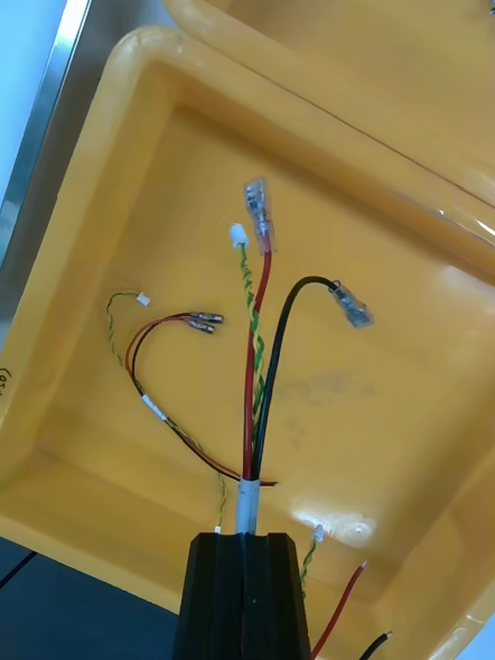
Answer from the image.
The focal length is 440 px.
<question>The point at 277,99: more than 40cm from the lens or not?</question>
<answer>no</answer>
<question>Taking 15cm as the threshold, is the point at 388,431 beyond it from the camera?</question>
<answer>yes</answer>
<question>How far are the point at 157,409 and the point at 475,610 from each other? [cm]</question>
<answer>24.8</answer>
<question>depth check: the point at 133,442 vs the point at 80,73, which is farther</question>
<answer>point at 133,442</answer>
